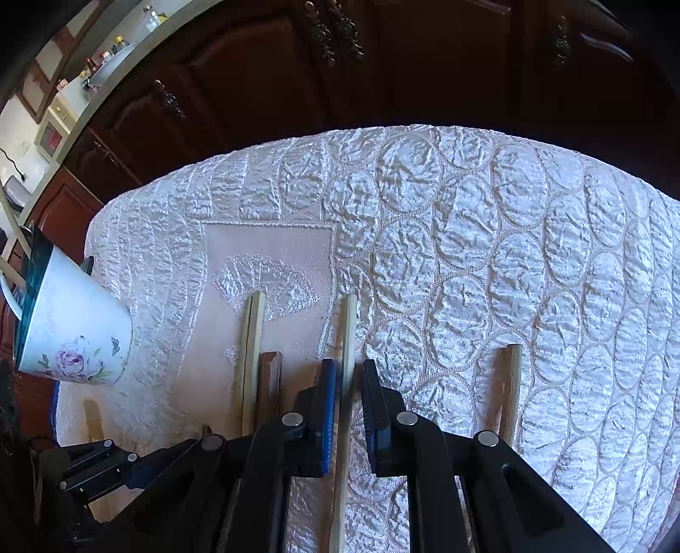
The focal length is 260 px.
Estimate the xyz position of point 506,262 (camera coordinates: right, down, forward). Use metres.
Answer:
(0.075, -0.018, 0.102)

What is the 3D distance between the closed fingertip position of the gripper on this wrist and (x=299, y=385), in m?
0.023

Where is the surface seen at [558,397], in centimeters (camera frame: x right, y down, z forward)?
(10.5, 4.6, 8.9)

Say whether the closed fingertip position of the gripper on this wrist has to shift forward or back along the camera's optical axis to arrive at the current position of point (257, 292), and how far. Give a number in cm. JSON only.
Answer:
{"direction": "forward", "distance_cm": 2.0}

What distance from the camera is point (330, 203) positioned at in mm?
126

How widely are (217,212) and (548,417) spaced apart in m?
0.224

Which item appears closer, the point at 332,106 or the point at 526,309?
the point at 526,309

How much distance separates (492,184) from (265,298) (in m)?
0.136

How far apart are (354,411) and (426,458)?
0.059 m

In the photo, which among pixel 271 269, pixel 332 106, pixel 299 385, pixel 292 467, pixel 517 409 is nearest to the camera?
pixel 292 467

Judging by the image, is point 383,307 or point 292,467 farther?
point 383,307

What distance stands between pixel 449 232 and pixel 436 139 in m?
0.049

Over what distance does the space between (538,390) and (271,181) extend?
17.9cm

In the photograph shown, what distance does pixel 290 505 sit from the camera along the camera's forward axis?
0.104m

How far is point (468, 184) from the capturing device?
10.3 centimetres

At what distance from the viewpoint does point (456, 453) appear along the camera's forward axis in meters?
0.067

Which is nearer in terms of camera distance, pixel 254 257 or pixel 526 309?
pixel 526 309

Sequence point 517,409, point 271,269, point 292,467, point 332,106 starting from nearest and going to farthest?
1. point 292,467
2. point 517,409
3. point 271,269
4. point 332,106

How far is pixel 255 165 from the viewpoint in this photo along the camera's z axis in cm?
13.8

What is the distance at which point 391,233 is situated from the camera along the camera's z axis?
4.72 inches

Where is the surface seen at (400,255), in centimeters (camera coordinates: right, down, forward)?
(2.7, -2.2, 12.0)

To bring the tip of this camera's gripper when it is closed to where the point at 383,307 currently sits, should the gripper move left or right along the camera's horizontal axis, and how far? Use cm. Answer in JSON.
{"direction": "right", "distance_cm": 1.9}

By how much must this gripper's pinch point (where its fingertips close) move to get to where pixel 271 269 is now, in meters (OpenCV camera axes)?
(-0.042, -0.056, 0.018)

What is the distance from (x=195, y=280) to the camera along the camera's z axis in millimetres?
169

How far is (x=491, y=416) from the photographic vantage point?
0.322 feet

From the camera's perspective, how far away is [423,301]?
119 millimetres

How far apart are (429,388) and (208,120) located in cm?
70.2
